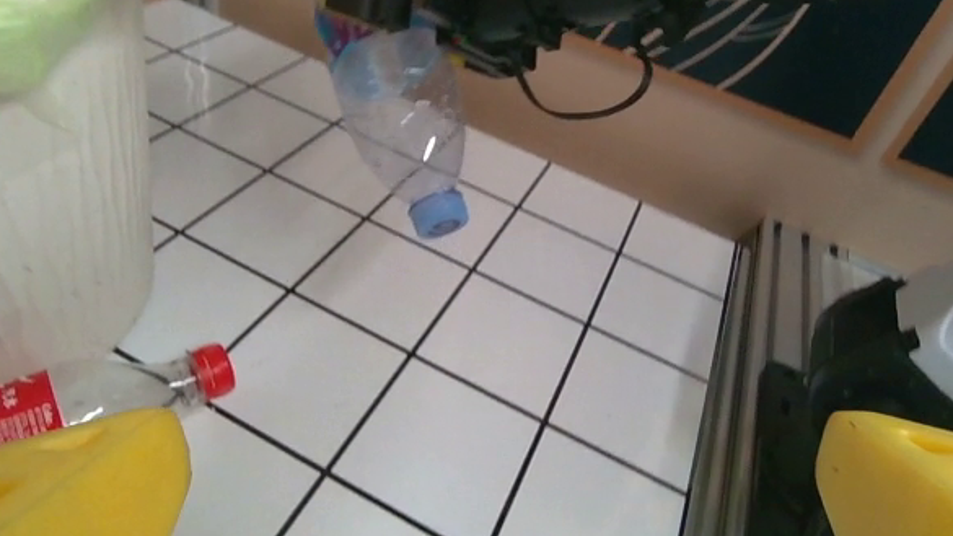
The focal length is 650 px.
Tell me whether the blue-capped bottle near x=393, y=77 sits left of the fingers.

Yep.

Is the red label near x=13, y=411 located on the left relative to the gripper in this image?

Yep.

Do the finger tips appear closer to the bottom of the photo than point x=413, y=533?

Nope.

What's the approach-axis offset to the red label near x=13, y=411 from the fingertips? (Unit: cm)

About 14.8cm.

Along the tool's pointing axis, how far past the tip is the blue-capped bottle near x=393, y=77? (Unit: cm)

About 31.1cm.

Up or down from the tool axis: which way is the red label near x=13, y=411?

Down.

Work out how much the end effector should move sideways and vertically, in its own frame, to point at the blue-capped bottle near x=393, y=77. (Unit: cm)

Left 6.3cm, down 2.9cm.

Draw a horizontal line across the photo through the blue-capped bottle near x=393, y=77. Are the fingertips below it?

Yep.

